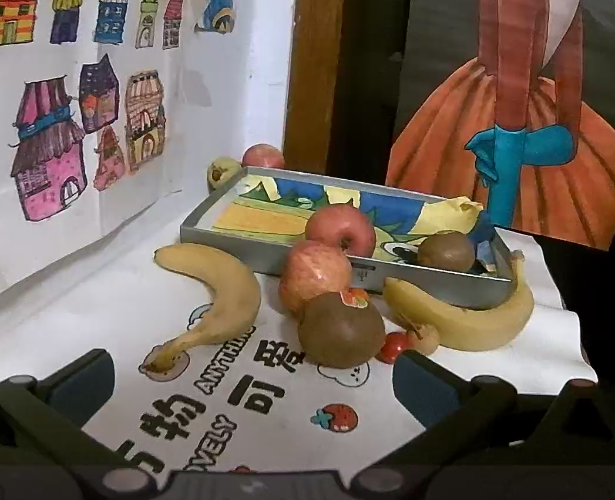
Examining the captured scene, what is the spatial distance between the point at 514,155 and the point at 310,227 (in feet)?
2.15

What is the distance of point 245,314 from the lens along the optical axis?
0.33 metres

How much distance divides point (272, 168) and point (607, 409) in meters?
0.61

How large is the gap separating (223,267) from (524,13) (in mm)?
812

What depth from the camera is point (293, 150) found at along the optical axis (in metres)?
0.73

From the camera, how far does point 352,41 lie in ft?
2.42

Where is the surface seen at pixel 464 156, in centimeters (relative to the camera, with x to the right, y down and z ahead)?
(34.2, -19.8, 88.3)

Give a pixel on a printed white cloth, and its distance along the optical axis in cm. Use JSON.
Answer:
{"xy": [279, 405], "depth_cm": 27.8}

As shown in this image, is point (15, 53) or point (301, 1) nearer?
point (15, 53)

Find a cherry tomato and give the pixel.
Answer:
[394,346]

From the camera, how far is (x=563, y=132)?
2.654 feet

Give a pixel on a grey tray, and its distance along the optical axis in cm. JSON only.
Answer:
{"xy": [227, 245], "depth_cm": 42.1}

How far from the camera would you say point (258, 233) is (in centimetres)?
51.3

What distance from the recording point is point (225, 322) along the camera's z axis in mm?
318

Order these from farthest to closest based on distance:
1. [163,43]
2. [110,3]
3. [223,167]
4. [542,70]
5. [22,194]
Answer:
1. [542,70]
2. [223,167]
3. [163,43]
4. [110,3]
5. [22,194]

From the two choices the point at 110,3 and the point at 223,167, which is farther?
the point at 223,167

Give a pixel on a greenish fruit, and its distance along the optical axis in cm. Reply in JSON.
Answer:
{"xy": [222, 173], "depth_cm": 60.8}

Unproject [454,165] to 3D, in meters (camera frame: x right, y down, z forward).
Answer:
(0.321, -0.180, 0.896)

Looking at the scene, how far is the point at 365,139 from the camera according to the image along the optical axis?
91.6 cm

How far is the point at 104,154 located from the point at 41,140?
0.07 metres

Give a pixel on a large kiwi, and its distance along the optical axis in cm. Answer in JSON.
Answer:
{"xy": [341, 331], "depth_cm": 30.2}

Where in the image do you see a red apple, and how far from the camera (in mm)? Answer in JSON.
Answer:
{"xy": [339, 228], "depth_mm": 411}

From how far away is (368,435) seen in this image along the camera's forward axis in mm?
264
